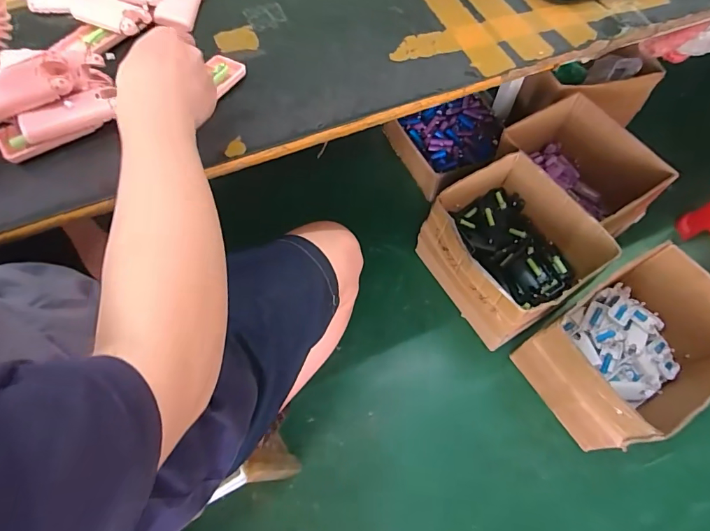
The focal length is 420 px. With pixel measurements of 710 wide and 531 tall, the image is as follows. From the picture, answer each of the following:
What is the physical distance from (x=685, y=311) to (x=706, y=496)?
0.382 meters

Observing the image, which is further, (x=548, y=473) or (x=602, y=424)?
(x=548, y=473)

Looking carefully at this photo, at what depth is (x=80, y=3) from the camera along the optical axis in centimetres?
52.8

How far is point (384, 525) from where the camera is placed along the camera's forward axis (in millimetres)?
863

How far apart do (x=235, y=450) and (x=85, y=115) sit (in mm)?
362

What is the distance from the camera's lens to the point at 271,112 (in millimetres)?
460

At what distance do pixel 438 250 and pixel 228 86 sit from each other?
636mm

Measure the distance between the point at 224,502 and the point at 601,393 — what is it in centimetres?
76.5

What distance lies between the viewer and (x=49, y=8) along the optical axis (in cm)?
53.9

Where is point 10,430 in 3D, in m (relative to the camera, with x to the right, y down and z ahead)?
(-0.130, 0.062, 0.168)

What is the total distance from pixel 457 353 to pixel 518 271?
0.250m

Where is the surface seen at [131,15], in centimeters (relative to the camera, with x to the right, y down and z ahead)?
(-26.2, -29.5, 49.9)

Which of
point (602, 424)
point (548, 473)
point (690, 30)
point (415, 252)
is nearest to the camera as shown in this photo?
point (690, 30)

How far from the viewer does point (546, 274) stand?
1019 millimetres

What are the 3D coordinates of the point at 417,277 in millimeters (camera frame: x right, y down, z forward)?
(167, 32, 1110)

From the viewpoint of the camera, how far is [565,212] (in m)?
0.944

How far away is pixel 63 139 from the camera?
433 millimetres

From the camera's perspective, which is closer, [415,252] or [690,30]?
[690,30]

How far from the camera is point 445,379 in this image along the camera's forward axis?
101.9 centimetres

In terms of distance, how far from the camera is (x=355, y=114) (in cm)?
45.7

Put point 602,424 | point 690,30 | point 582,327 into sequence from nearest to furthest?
point 690,30, point 602,424, point 582,327

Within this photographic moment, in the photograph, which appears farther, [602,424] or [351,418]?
[351,418]

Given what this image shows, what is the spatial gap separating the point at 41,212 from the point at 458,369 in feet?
2.879
